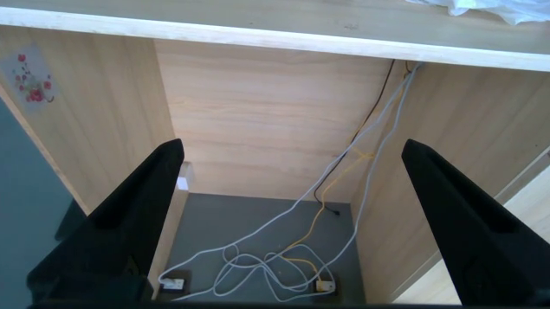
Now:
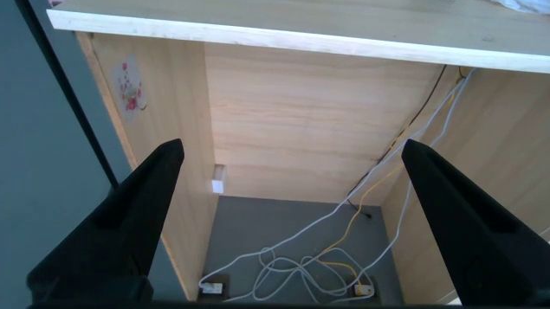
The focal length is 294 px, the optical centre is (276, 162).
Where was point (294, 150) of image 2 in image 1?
[255, 146]
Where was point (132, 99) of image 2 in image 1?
[36, 91]
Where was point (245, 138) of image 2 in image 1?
[206, 135]
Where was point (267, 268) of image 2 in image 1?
[229, 264]
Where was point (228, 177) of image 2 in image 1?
[193, 174]
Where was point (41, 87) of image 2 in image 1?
hidden
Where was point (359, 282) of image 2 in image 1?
[319, 278]
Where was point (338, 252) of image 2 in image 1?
[302, 248]
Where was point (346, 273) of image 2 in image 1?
[308, 270]
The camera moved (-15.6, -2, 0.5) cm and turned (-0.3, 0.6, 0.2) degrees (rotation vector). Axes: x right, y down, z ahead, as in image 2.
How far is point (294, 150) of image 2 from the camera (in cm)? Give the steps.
In image 1: (255, 146)
Lens distortion: small
Corrected for the turn = (255, 146) rotated by (0.3, -0.6, -0.2) degrees = (252, 145)
Shift in x = 252 - 294 = -42 px
Pixels from centre = 252 - 276 = -24 px
Depth = (focal length * move right - pixels from centre * move ahead) / shift = (294 * (-15.6) - (-24) * 0.5) / (-42) = (-4586.4 - (-12)) / (-42) = -4574.4 / (-42) = 108.9 cm
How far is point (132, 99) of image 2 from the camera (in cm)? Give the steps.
In image 1: (36, 91)
Lens distortion: small
Corrected for the turn = (36, 91) rotated by (0.3, -0.6, -0.2) degrees = (30, 90)
Shift in x = 30 - 132 = -102 px
Pixels from centre = 30 - 276 = -246 px
Depth = (focal length * move right - pixels from centre * move ahead) / shift = (294 * (-15.6) - (-246) * 0.5) / (-102) = (-4586.4 - (-123)) / (-102) = -4463.4 / (-102) = 43.8 cm
